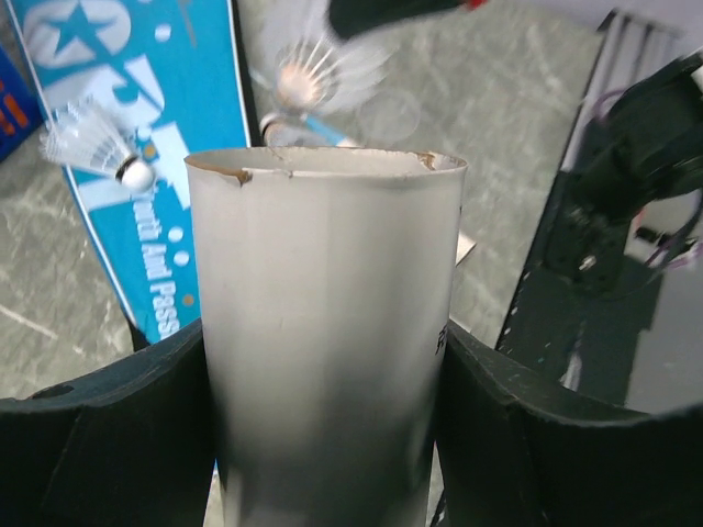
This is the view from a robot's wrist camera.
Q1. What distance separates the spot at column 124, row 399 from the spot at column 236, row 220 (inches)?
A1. About 1.4 inches apart.

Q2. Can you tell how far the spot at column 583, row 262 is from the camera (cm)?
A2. The camera is 40.3 centimeters from the spot at column 583, row 262.

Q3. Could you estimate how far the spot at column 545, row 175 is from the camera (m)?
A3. Depth: 0.448 meters.

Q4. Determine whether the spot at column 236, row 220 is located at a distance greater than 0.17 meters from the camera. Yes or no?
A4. no

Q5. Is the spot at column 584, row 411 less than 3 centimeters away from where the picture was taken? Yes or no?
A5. no

